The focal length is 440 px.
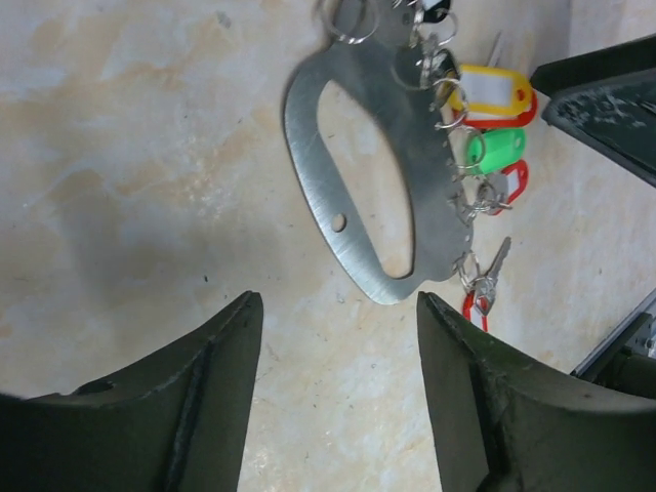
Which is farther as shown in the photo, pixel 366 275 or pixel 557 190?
pixel 557 190

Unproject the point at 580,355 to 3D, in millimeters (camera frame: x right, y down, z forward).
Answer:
(238, 103, 408)

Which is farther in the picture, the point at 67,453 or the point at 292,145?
the point at 292,145

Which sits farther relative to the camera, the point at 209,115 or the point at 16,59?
the point at 209,115

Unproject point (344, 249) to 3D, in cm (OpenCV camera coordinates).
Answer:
(0.8, 0.2, 19.7)

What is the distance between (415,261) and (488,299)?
8.2cm

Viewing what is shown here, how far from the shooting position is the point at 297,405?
197mm

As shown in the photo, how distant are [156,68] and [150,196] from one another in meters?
0.039

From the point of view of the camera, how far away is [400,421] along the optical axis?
9.75 inches

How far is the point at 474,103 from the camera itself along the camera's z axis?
22.2cm

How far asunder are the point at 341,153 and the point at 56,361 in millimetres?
125

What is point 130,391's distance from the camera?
7.4 cm

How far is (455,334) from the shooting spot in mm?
105

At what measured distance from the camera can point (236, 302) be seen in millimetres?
137

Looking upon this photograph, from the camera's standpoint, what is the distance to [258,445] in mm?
187

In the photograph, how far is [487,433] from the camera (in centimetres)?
7.9

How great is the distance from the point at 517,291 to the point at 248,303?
9.10 inches
